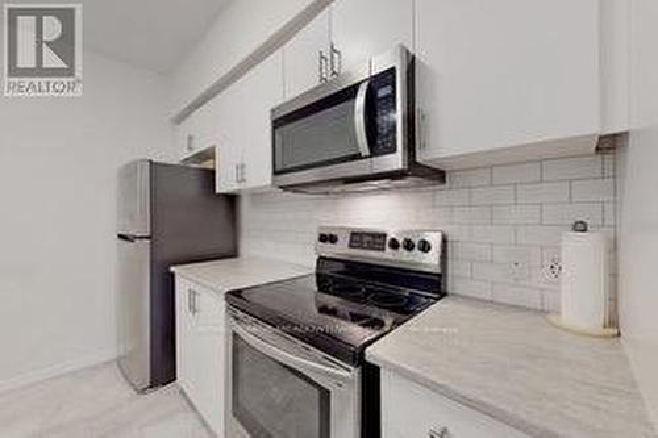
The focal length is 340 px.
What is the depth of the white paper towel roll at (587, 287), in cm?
90.5
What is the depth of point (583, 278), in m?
0.91
